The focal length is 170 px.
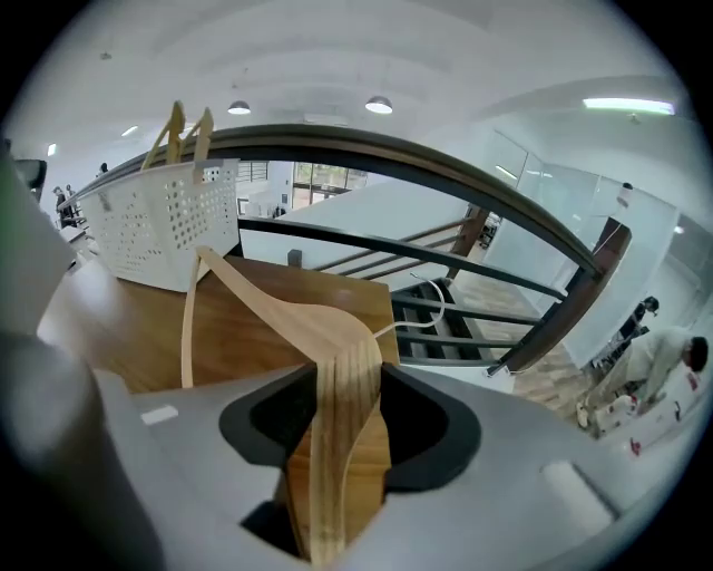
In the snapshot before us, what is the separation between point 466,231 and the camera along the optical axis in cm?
168.4

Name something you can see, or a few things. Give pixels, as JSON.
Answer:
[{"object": "hanger", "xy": [279, 312]}]

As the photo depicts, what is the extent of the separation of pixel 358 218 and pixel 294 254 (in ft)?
3.011

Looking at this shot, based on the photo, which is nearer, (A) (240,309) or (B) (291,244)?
(A) (240,309)

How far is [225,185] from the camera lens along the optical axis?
29.6 cm

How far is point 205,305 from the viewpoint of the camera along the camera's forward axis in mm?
246

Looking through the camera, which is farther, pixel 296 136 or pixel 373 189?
pixel 373 189

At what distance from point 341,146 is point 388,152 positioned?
0.301 feet

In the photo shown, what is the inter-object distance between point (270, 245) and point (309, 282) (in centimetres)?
207.4

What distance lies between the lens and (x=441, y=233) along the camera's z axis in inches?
70.15

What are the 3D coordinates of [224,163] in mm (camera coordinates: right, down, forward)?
(-295, -274, 284)

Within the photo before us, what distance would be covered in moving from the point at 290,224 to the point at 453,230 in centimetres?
195.5

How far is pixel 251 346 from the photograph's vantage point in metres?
0.220

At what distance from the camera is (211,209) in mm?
274

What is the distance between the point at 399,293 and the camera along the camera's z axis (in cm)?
213.4

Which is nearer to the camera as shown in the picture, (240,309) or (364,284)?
(240,309)

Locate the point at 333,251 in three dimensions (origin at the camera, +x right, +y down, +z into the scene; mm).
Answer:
(-227, -375, 2044)

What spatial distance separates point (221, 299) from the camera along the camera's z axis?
259mm
